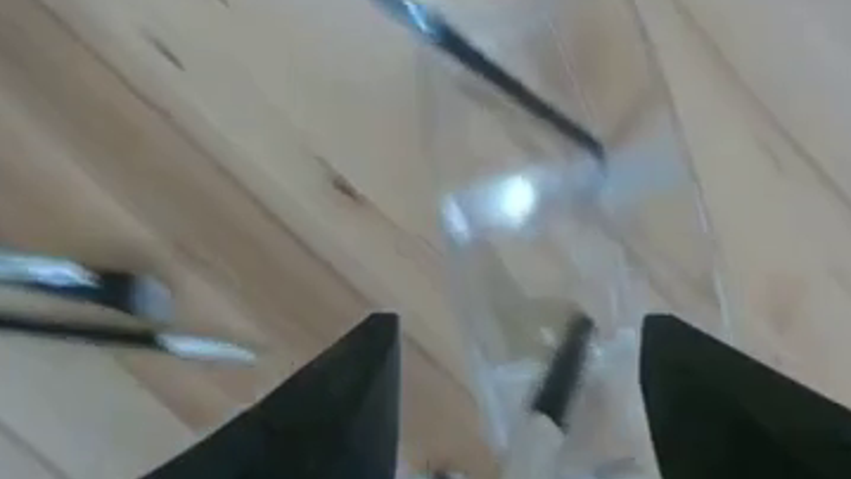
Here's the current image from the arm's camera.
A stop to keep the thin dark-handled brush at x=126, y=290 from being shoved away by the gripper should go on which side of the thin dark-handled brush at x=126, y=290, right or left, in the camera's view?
left

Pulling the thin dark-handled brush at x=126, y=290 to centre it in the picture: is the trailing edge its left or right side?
left

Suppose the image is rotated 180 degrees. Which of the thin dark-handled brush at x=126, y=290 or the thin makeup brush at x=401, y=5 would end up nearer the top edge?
the thin dark-handled brush

